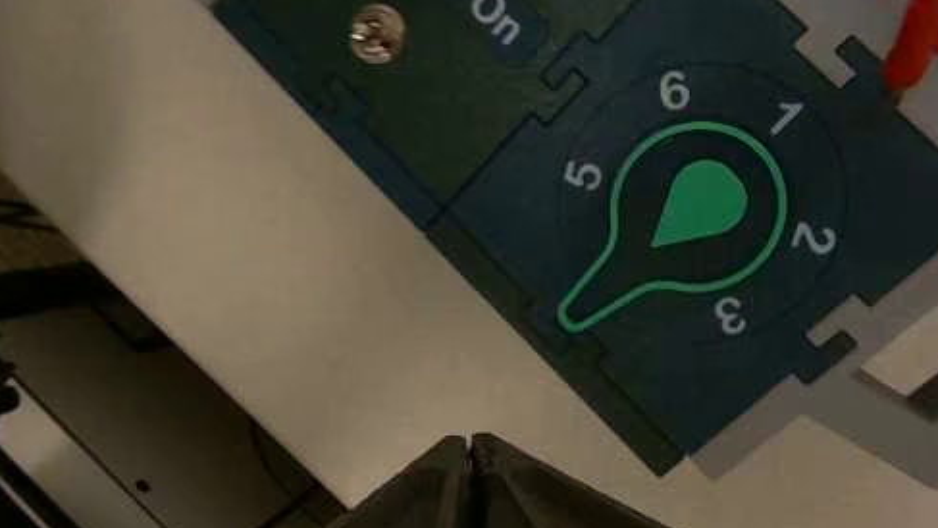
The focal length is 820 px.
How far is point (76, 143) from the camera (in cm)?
38.4
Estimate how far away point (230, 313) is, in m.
0.372
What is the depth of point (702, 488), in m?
0.315
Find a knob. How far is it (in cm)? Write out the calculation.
Pixel: (692, 214)
Endpoints: (641, 143), (683, 291)
Apparent size = sqrt((683 - 641)**2 + (291 - 143)**2) = 154 px
Real size ~ 3.9 cm
Depth = focal length * real size / apparent size = 820 * 3.9 / 154 = 20.8 cm
